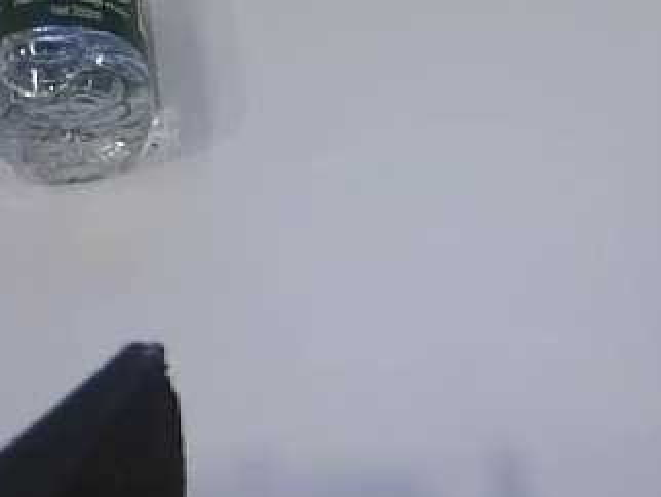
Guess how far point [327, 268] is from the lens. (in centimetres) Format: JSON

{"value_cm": 37.2}

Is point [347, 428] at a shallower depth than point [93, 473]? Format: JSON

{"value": false}

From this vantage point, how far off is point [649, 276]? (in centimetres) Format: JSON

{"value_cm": 35.0}

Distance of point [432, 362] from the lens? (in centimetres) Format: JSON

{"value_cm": 34.7}

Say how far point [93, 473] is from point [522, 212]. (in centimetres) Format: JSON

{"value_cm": 29.0}

